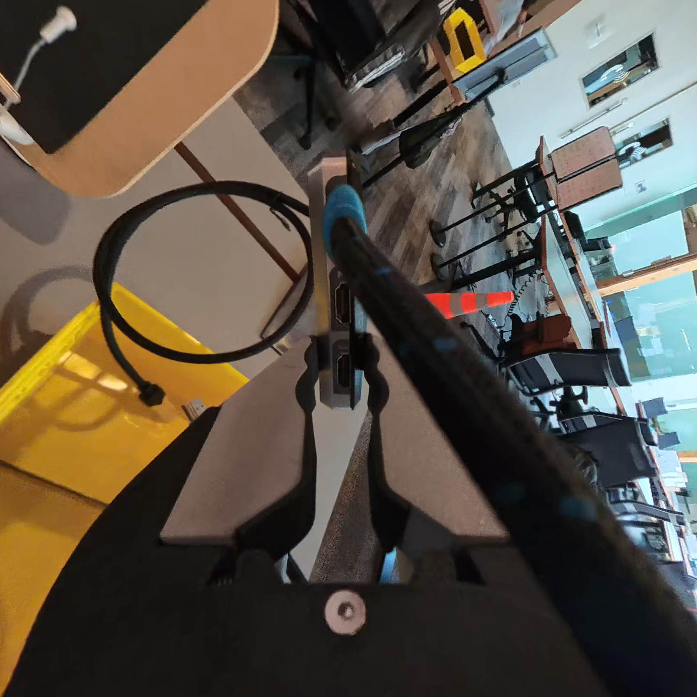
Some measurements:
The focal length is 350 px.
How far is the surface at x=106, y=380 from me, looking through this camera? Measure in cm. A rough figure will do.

34 centimetres

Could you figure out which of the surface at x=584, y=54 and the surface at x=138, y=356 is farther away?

the surface at x=584, y=54

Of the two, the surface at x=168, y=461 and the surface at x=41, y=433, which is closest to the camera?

the surface at x=168, y=461

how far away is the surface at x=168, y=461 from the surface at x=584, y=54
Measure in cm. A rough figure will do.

727 centimetres

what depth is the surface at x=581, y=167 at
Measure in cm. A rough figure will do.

235 centimetres

